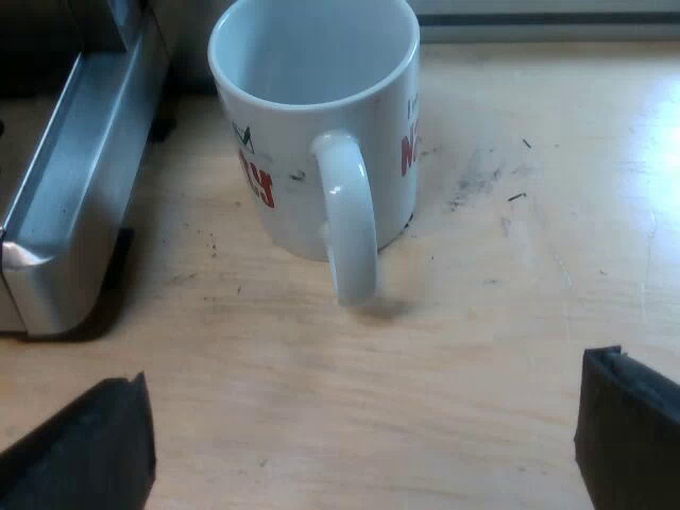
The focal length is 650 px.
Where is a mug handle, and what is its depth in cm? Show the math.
Location: (351, 223)
Edges: (336, 131), (359, 305)
Apparent size = √((359 - 336)² + (305 - 131)²) = 176 px
Physical size ≈ 6.8 cm
Distance from the camera = focal length · physical size / apparent size = 650 · 6.8 / 176 = 25.1 cm
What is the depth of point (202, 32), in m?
0.354
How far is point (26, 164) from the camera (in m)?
0.282
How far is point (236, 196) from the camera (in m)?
0.338
